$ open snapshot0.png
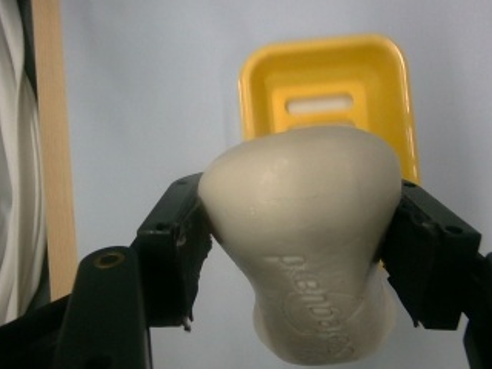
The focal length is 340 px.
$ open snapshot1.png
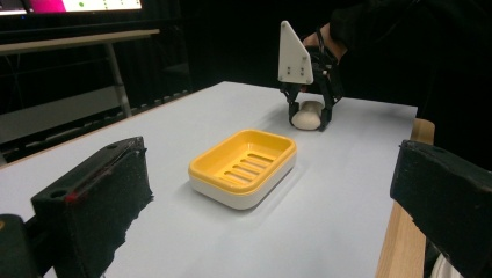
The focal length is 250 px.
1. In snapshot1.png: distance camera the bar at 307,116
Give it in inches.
17.1 inches.
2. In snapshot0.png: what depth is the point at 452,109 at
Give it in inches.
8.3 inches.
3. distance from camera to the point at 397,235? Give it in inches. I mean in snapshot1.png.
9.4 inches.
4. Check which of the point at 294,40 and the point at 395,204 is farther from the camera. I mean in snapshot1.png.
The point at 294,40.
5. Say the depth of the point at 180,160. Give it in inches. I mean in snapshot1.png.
14.9 inches.
